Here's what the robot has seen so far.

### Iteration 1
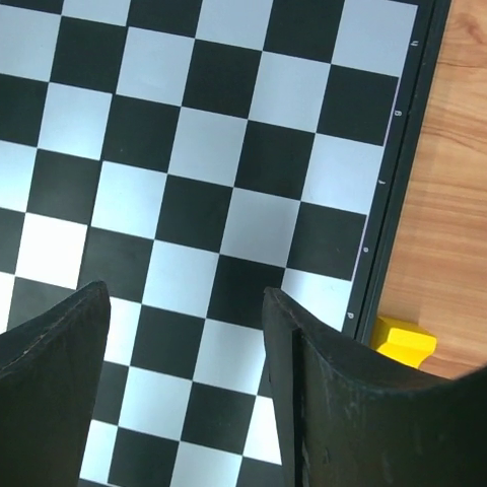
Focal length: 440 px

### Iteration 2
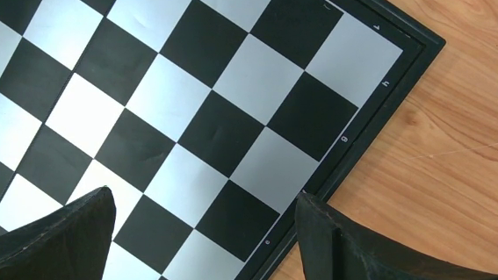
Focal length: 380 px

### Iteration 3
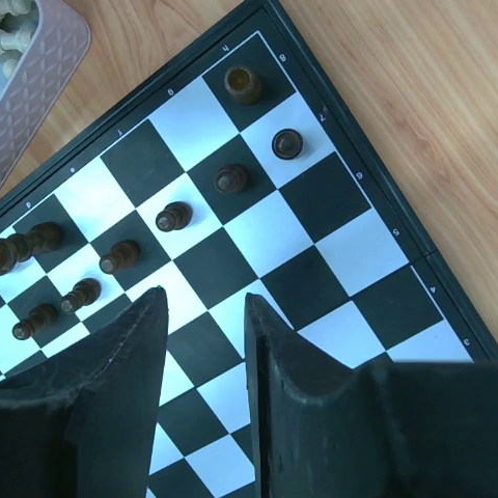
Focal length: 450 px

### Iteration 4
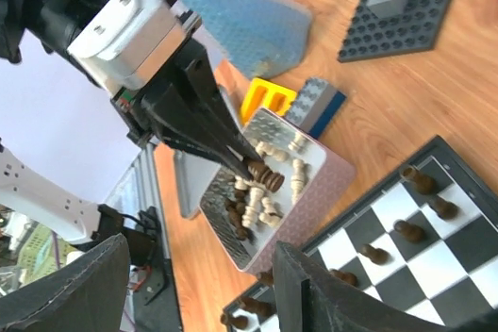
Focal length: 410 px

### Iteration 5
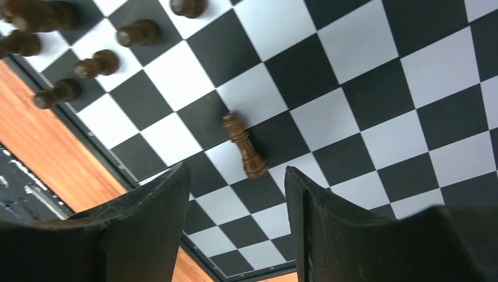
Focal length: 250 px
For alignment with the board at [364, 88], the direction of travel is right.
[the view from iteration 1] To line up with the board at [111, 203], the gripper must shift left.
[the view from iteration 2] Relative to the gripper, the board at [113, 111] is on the left.
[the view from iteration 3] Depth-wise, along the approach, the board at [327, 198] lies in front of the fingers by 87 millimeters.
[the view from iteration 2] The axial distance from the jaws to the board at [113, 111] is 73 millimeters.
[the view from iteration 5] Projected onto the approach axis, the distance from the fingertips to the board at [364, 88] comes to 44 millimeters.
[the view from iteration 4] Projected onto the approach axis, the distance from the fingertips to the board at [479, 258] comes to 79 millimeters.
